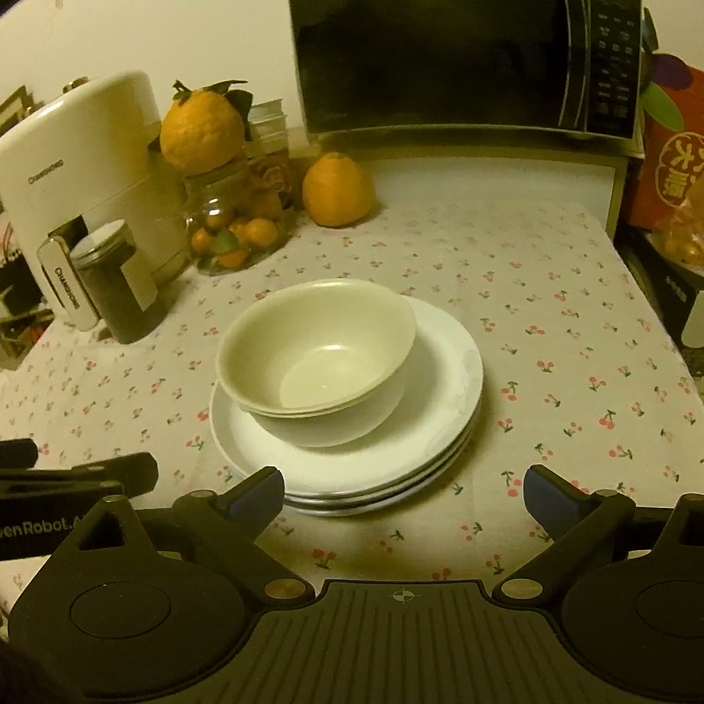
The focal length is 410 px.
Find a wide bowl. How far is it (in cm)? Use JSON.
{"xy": [308, 350], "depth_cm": 25.9}
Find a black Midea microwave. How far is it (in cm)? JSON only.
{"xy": [543, 64], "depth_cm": 35.1}
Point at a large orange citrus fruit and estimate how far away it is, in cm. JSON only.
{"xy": [338, 194], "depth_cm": 44.7}
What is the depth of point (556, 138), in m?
0.49
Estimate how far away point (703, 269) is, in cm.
52.4
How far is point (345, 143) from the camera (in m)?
0.52
